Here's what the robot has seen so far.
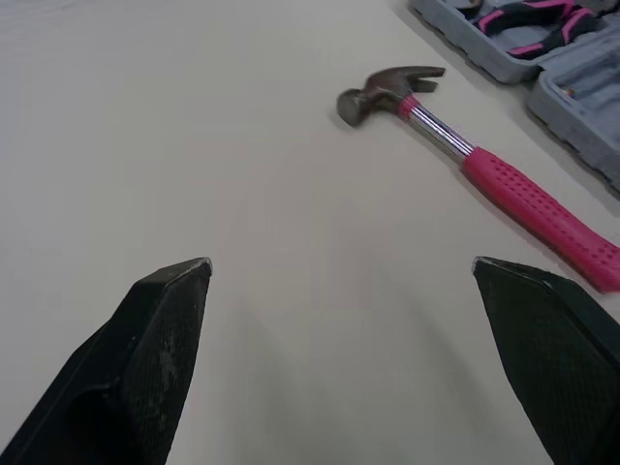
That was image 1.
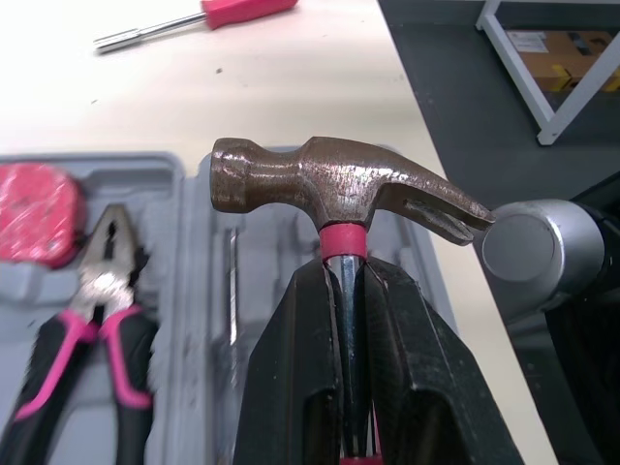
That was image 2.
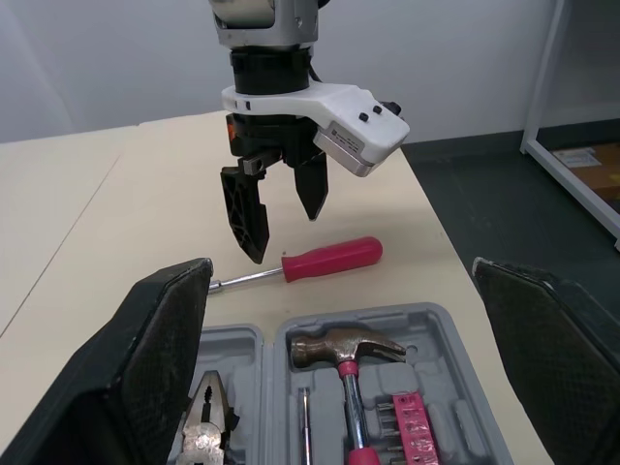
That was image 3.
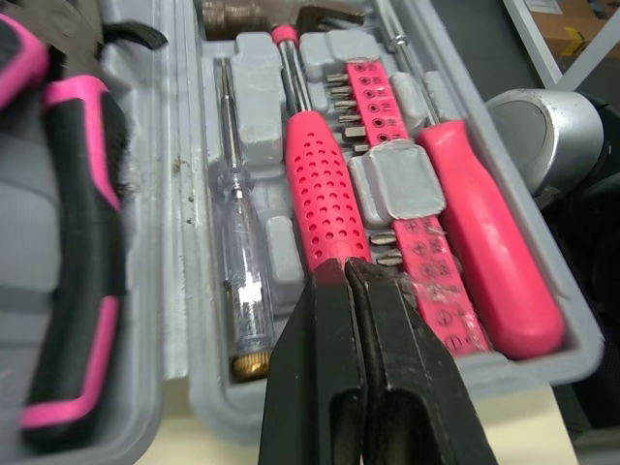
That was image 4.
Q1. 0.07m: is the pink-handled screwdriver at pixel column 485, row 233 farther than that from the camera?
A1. yes

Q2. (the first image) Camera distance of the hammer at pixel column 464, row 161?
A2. around 0.219m

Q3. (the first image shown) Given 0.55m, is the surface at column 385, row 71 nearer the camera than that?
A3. yes

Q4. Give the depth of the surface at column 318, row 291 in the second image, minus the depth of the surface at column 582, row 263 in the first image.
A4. -0.116m

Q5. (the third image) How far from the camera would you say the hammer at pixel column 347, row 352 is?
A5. around 0.245m

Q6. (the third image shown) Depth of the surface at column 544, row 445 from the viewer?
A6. around 0.074m

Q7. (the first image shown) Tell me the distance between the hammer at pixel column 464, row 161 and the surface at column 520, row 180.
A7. around 0.031m

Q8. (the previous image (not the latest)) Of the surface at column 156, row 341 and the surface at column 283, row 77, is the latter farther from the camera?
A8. yes

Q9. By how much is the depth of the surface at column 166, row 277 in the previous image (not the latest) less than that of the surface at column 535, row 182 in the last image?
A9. 0.175m

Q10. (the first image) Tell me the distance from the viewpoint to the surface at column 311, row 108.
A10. around 0.233m

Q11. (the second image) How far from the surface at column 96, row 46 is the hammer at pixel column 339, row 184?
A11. around 0.273m

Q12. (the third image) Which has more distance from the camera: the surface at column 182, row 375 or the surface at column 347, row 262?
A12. the surface at column 347, row 262

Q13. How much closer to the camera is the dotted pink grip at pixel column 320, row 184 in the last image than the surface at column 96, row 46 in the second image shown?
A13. 0.153m

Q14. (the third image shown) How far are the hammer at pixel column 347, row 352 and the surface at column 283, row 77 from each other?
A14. around 0.172m

